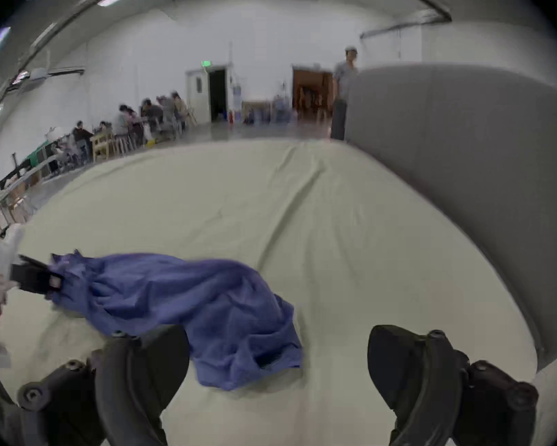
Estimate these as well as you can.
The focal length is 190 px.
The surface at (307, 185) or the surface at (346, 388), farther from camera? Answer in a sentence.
The surface at (307, 185) lies farther out.
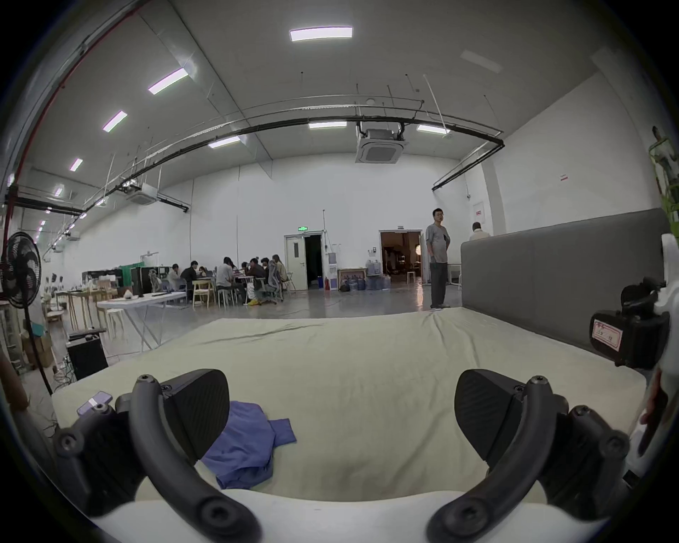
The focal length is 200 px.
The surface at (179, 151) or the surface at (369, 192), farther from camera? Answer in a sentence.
The surface at (369, 192) lies farther out.
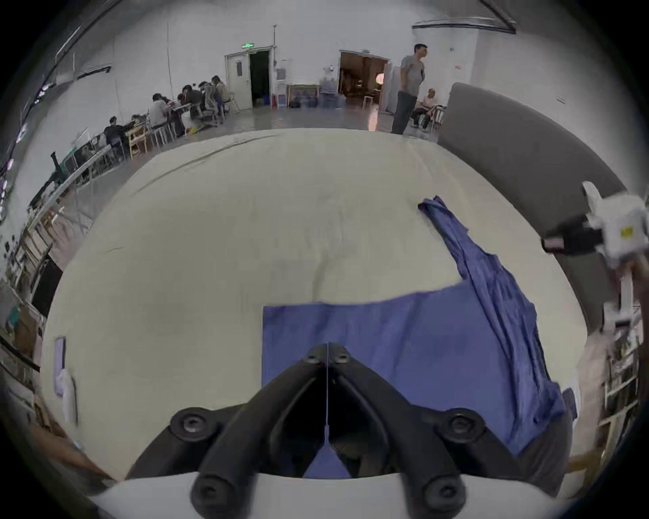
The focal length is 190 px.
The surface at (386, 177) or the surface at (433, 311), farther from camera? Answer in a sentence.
The surface at (386, 177) lies farther out.
